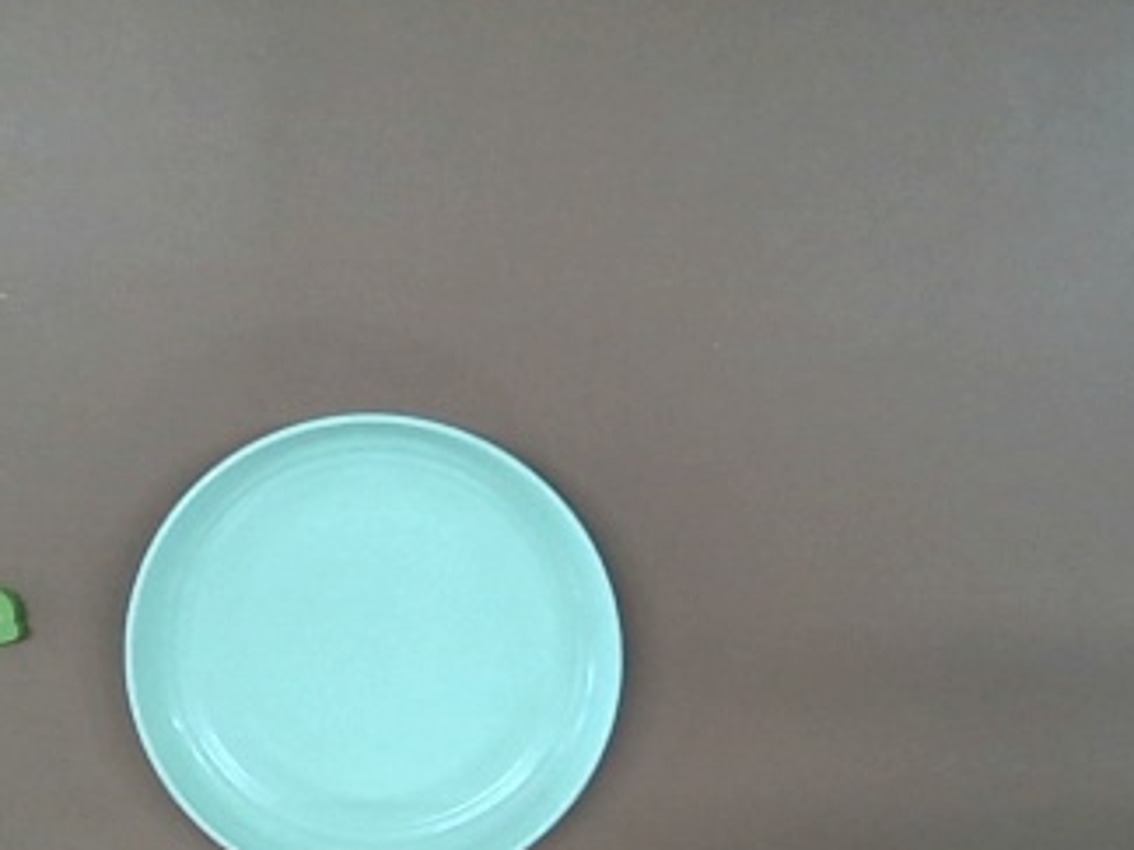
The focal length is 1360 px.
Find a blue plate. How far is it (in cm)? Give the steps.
Pixel: (369, 631)
Edges: (127, 655), (621, 655)
Size in pixels = 621 - 127 = 494 px
Physical size: about 19.7 cm
Distance = focal length * physical size / size in pixels = 1360 * 19.7 / 494 = 54.2 cm
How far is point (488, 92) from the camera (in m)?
0.52
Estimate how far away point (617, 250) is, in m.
0.53
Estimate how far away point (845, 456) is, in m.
0.54
